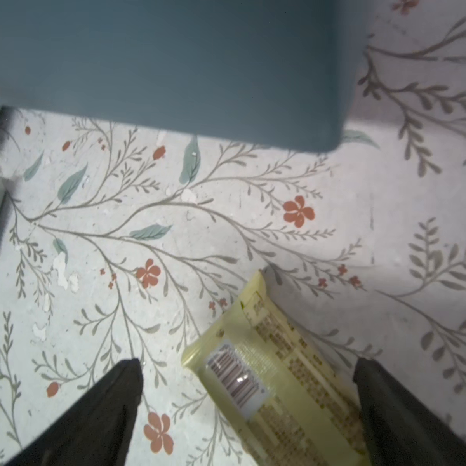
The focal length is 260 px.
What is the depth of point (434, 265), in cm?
10.3
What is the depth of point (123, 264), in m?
0.155
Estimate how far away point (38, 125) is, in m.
0.204
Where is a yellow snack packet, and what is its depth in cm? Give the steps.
Location: (282, 397)
Edge pixels: (234, 428), (323, 360)
Span in pixels = sqrt((323 - 234)^2 + (428 - 360)^2) = 112 px
Physical span: about 4.2 cm
Depth = focal length * physical span / span in pixels = 260 * 4.2 / 112 = 9.8 cm
